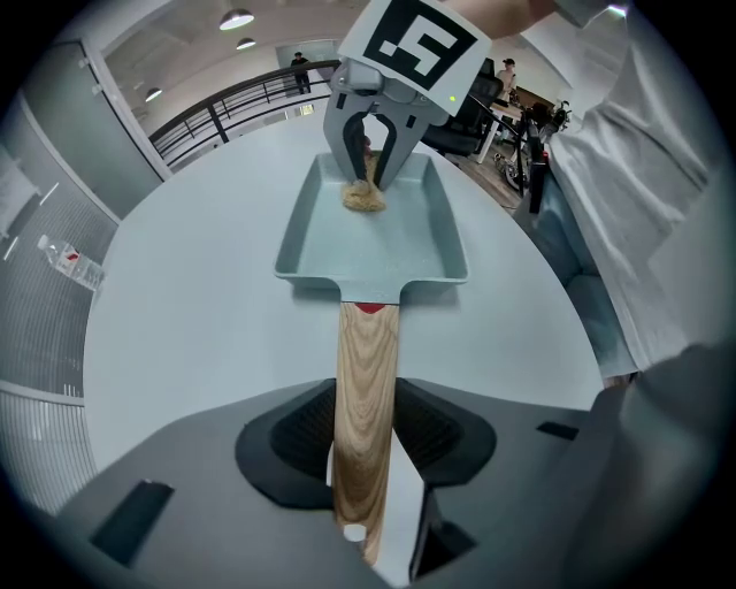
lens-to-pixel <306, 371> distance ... 13 cm
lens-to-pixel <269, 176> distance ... 24 cm
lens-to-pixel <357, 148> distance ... 16 cm
